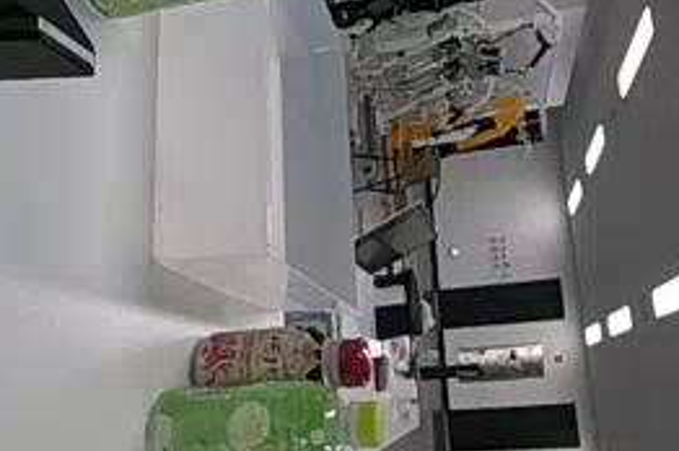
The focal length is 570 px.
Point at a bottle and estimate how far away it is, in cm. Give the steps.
Position in the image: (270, 431)
Opposite edges: (149, 430), (384, 430)
Size in the image = 384 - 149 = 235 px
Actual size ≈ 15.8 cm
Distance = focal length · actual size / size in the image = 570 · 15.8 / 235 = 38.3 cm
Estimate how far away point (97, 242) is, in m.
0.35
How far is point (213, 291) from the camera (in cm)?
48.3
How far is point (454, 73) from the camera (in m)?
4.38
